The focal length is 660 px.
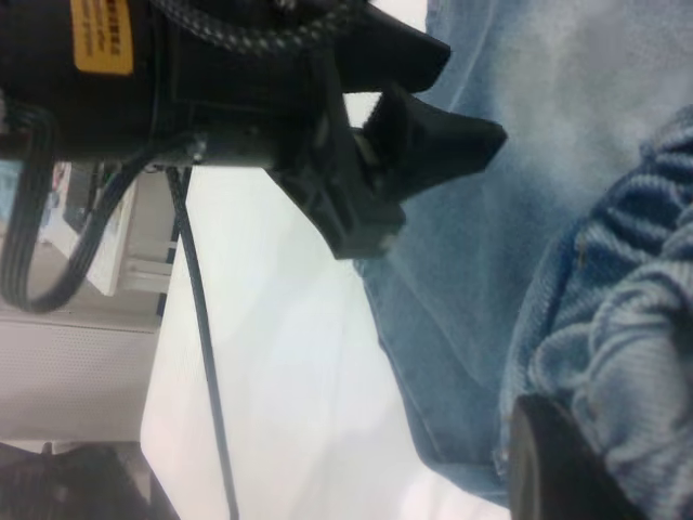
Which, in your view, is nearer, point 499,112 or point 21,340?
point 499,112

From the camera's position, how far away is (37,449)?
123.09 inches

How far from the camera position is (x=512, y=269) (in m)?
0.334

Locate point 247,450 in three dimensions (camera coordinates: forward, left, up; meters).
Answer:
(0.593, 0.084, -0.165)

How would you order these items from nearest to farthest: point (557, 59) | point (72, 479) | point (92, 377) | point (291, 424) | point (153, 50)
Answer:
point (153, 50), point (557, 59), point (291, 424), point (72, 479), point (92, 377)

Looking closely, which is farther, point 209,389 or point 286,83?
point 209,389

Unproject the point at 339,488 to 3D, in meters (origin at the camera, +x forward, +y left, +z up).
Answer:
(0.469, 0.001, -0.157)

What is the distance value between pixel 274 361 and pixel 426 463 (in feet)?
0.762

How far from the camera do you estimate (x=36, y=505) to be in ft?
8.129

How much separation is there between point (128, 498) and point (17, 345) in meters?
0.933

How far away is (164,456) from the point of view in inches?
31.04

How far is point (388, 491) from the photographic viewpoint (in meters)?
0.429

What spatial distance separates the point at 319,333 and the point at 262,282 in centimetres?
12.2

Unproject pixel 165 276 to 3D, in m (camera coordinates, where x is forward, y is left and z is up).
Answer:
(1.824, 0.486, -0.029)

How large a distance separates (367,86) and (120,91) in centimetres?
10.4

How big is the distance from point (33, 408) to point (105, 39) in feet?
10.795

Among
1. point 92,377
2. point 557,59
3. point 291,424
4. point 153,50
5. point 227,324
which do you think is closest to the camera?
point 153,50

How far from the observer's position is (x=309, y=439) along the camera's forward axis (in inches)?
20.07

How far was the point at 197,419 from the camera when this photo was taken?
2.329ft

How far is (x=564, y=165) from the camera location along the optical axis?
31.3cm

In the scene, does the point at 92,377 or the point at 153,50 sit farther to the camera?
the point at 92,377

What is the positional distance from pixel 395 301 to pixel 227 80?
233 mm

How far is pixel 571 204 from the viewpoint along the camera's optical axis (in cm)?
30.8
